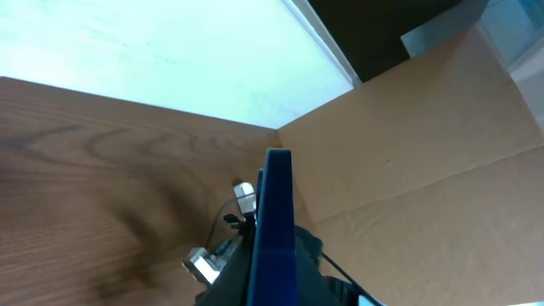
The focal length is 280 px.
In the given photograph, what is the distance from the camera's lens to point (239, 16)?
0.444 m

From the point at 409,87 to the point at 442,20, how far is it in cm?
23.1

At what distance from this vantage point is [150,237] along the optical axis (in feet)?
1.579

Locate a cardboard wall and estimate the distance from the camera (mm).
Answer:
(426, 145), 897 mm

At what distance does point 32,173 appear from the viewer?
370 mm

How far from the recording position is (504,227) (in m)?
0.796

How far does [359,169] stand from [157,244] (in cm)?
73.8

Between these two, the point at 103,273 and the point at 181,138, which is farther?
the point at 181,138

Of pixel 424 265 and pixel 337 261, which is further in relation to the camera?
pixel 337 261

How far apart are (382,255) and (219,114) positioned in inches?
28.71

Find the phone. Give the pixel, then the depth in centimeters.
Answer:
(274, 230), 7.5 centimeters

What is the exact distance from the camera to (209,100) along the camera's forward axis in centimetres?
69.9

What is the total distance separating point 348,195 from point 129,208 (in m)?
0.763

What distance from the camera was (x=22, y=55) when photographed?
1.202 feet

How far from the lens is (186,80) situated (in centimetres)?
57.2

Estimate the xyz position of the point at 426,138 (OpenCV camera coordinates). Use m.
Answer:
(0.505, -0.046, 0.896)

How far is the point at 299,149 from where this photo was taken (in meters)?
1.121

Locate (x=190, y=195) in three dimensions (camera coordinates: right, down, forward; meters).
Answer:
(-0.176, 0.092, 0.605)

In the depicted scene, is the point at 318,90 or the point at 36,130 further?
the point at 318,90
